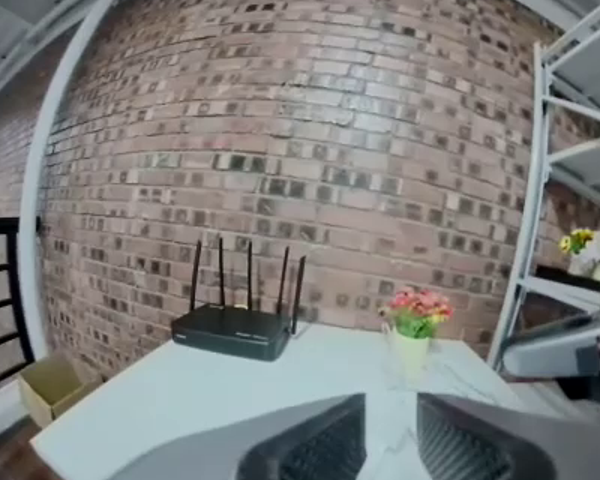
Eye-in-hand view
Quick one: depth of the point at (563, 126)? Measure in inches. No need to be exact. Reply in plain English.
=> Roughly 18 inches.
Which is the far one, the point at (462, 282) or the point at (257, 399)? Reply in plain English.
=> That would be the point at (462, 282).
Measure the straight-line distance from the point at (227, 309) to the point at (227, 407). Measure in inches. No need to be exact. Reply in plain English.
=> My estimate is 13 inches.
